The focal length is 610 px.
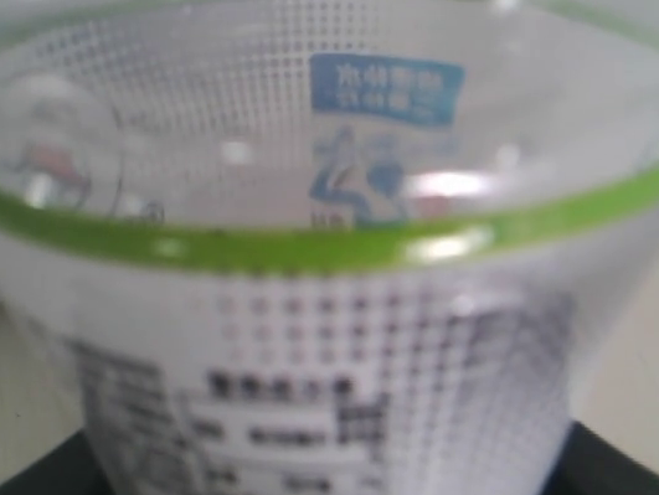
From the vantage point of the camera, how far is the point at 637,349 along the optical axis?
249 millimetres

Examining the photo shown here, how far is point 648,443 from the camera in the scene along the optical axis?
0.729ft

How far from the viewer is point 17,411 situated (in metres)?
0.17

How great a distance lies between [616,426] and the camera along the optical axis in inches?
8.80

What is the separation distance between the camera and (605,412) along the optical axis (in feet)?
0.74

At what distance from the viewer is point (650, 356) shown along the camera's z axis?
0.25m

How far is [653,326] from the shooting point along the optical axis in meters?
0.26
